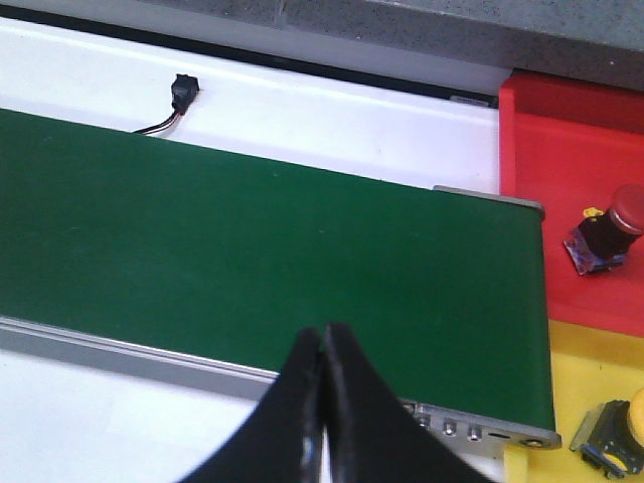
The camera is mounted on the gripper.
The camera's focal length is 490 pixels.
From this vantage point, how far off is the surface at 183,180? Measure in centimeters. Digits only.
33.9

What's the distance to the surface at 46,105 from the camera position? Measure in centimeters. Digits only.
46.3

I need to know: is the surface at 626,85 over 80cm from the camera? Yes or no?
no

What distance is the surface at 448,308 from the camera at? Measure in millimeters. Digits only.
302

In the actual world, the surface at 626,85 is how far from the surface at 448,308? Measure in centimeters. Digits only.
29.1

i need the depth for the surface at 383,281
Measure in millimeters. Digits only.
309

